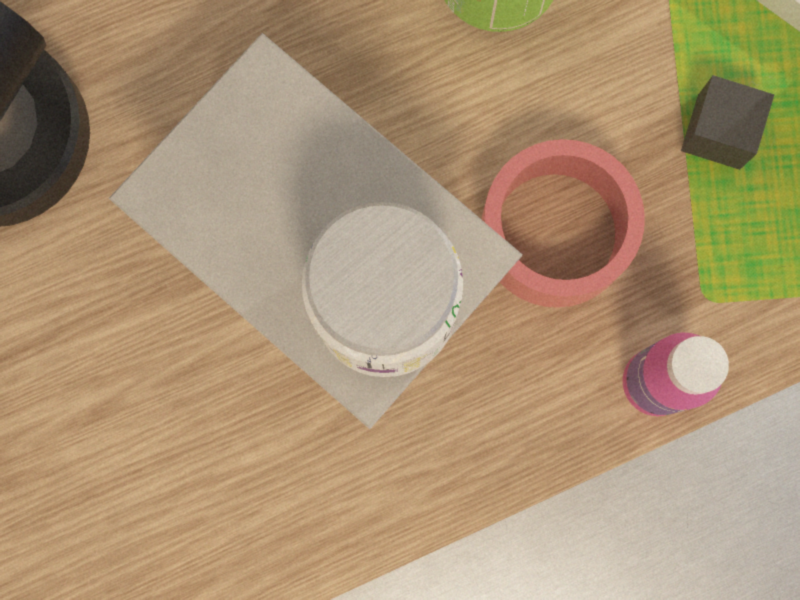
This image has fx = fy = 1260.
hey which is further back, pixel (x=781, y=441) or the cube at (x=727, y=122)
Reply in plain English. Of pixel (x=781, y=441) and the cube at (x=727, y=122), the more remote from the camera is pixel (x=781, y=441).
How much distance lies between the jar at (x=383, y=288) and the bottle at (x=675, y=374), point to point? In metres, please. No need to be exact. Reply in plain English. The jar at (x=383, y=288) and the bottle at (x=675, y=374) sit about 0.20m from each other.
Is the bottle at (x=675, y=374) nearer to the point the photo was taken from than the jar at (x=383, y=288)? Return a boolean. False
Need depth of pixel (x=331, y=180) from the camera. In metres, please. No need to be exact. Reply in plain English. By my estimate, pixel (x=331, y=180) is 0.65m from the camera.
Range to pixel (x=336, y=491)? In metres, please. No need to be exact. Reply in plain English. In camera coordinates, pixel (x=336, y=491) has a depth of 0.78m.
